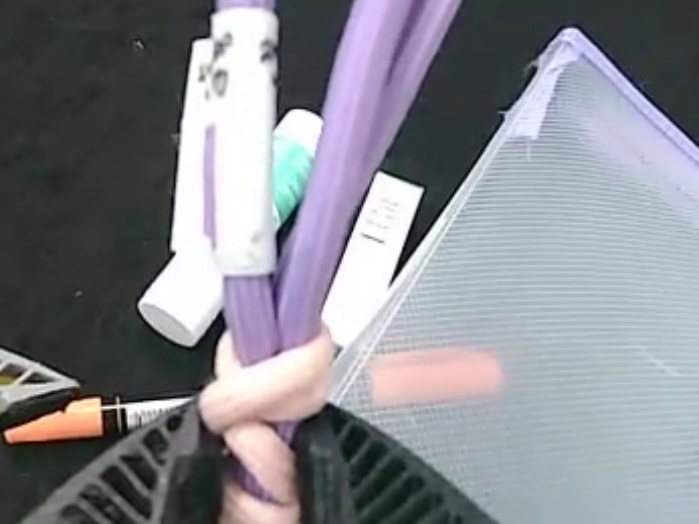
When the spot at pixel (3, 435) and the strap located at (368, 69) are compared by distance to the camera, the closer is the strap located at (368, 69).
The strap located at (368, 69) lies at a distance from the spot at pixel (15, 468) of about 18.1 centimetres.
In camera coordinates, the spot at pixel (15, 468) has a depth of 24.7 centimetres.
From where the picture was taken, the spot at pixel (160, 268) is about 28.0 centimetres away.
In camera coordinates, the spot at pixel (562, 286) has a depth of 31.0 centimetres.
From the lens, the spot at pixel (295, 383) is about 12.1 centimetres away.
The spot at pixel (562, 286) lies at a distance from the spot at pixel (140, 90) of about 15.4 centimetres.
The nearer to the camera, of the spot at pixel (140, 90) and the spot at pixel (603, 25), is the spot at pixel (140, 90).
